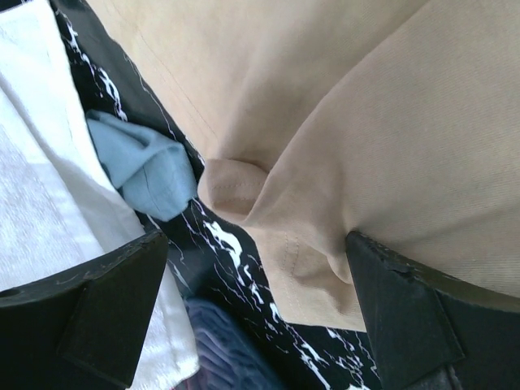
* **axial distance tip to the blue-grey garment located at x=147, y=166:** 4 inches.
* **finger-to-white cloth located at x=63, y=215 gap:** 7 inches.
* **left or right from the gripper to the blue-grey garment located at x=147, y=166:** Left.
